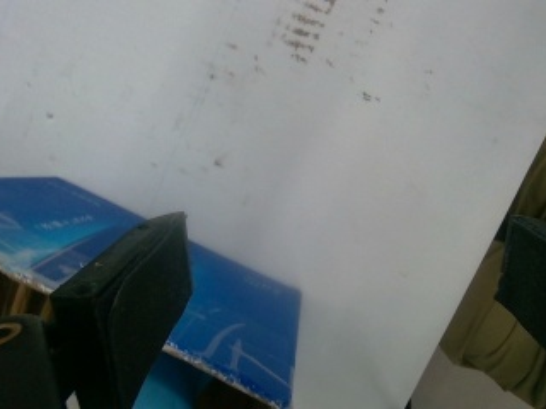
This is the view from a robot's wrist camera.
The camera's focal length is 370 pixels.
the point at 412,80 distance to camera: 12.5 inches
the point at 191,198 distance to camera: 13.4 inches
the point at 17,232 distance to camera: 8.5 inches
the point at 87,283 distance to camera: 2.6 inches
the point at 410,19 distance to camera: 12.3 inches
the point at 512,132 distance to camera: 12.3 inches
